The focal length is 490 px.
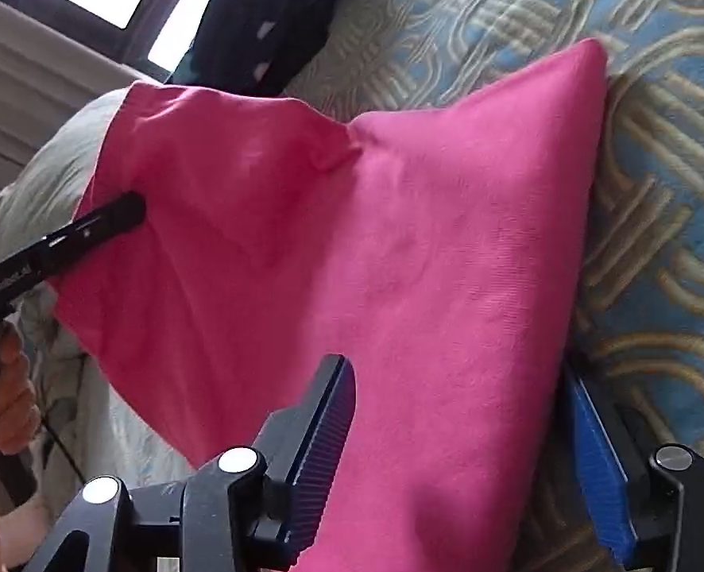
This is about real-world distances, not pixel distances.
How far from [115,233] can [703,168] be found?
0.849 ft

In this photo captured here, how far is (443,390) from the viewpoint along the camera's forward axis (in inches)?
4.90

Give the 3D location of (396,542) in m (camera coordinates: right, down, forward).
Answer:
(0.009, 0.068, 0.118)

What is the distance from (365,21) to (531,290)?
10.12 inches

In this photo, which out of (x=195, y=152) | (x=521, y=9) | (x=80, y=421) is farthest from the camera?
(x=80, y=421)

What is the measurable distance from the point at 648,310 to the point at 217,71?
36.5 centimetres

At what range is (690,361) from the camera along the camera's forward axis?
86mm

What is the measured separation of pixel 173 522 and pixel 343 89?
259 mm

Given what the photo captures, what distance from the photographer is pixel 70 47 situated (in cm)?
175.6

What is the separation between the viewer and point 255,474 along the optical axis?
3.12 inches

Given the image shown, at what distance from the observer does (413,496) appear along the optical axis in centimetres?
12.2

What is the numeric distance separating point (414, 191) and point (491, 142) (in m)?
0.034

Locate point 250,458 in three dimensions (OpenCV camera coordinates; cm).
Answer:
(-1.9, 3.0, 8.1)

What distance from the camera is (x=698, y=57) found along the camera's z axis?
0.323 feet

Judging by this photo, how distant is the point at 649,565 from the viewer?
0.057m

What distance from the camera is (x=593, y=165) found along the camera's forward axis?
115 mm

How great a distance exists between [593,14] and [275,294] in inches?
6.50

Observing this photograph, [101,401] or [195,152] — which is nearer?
[195,152]

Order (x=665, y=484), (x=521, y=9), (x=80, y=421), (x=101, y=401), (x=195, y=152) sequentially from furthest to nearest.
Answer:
(x=80, y=421), (x=101, y=401), (x=195, y=152), (x=521, y=9), (x=665, y=484)

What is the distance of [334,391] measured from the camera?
0.105 metres

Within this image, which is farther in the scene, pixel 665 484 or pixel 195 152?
pixel 195 152

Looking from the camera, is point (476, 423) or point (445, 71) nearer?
point (476, 423)

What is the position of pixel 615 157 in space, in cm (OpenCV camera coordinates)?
(7.0, -3.4, 11.5)
